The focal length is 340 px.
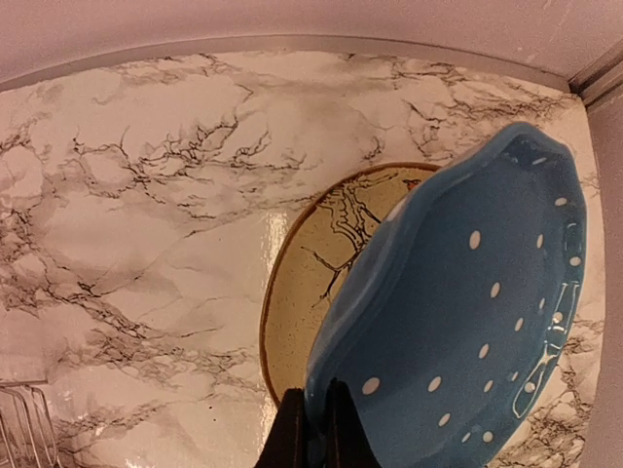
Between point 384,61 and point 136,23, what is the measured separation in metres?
0.21

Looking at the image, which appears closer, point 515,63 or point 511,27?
point 511,27

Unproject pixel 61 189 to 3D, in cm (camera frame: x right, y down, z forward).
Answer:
(-19.9, -3.5, 22.6)

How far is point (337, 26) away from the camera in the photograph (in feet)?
0.76

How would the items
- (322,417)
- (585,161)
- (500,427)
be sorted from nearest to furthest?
1. (322,417)
2. (500,427)
3. (585,161)

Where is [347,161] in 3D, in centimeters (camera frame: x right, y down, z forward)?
(3.0, -4.8, 22.5)

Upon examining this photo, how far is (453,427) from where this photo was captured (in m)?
0.14

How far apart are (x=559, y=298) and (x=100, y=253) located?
0.31 m

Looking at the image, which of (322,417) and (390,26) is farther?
(390,26)

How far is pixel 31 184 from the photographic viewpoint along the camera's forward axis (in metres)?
0.23

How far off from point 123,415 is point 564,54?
1.578ft

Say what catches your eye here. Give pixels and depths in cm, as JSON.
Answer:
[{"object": "white-dotted blue plate", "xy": [467, 331], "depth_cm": 13.2}, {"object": "beige plate", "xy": [321, 283], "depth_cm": 19.0}]

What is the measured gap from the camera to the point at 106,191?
0.739 feet

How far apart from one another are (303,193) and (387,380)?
0.14 m

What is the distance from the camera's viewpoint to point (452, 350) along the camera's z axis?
128 millimetres

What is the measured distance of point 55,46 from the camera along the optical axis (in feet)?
0.73

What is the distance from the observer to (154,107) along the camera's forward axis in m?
0.23

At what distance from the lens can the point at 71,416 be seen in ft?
0.66
